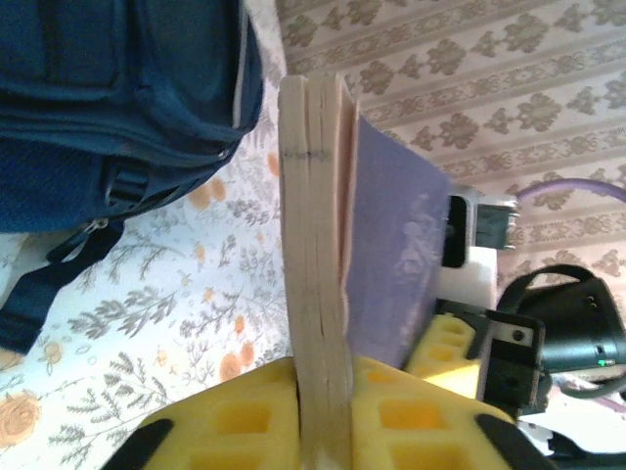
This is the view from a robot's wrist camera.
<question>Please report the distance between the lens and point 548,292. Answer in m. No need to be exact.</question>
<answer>Around 0.25 m.</answer>
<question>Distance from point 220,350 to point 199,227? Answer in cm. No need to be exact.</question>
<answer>Around 14 cm.</answer>
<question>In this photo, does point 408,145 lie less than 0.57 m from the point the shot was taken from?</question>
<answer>No.</answer>
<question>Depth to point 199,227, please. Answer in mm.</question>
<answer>Around 415 mm.</answer>
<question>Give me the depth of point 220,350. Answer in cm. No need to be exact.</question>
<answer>Around 42 cm.</answer>
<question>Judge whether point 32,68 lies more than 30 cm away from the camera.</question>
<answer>No.</answer>
